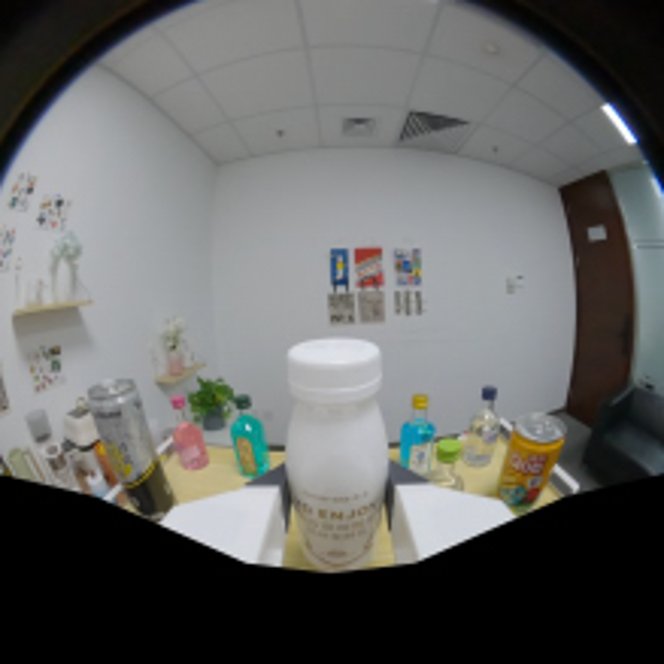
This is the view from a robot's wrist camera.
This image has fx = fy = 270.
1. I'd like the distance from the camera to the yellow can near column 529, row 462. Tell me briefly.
0.14 m, roughly.
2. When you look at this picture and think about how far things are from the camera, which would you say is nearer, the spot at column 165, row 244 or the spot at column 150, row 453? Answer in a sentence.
It's the spot at column 150, row 453.
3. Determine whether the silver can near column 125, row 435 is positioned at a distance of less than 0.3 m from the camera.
Yes
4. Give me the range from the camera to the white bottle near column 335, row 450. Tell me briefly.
Somewhere near 0.09 m.
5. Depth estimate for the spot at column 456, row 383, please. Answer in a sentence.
I'd say 2.01 m.
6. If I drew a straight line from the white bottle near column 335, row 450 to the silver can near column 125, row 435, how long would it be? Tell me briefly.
Somewhere around 0.19 m.
